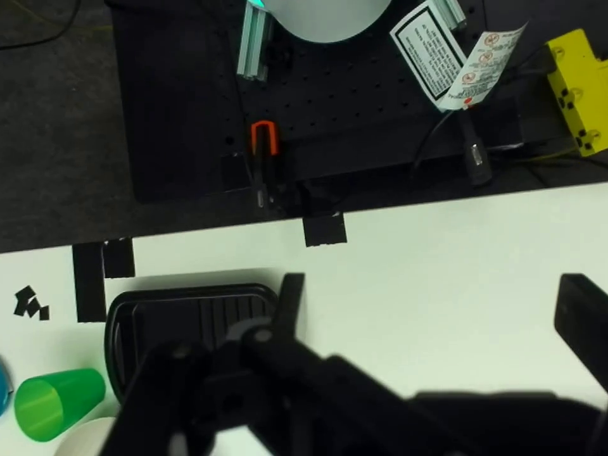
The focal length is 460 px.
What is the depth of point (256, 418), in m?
0.117
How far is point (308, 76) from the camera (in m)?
0.507
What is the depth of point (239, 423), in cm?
11.7
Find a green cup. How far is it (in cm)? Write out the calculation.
Position in the image: (56, 396)
Endpoints: (42, 375), (75, 423)
Span in the image = √((75 - 42)² + (423 - 375)²) = 58 px
Real span ≈ 7.0 cm
Distance from the camera = focal length × real span / span in the image = 460 × 7.0 / 58 = 55.5 cm
